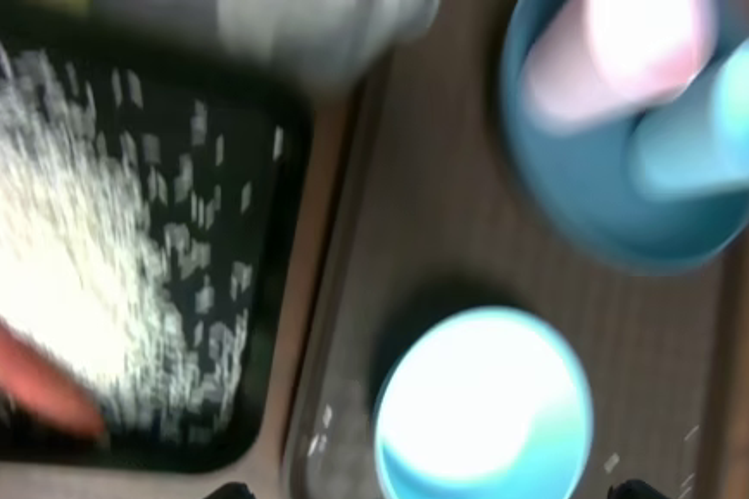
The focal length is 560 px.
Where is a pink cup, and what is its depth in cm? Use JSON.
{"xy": [622, 50], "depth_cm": 28.4}
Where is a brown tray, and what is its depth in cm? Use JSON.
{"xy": [446, 247], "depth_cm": 32.8}
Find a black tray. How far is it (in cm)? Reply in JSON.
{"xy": [258, 114], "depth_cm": 28.9}
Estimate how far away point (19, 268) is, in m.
0.244
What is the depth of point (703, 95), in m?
0.304
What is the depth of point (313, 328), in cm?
29.6
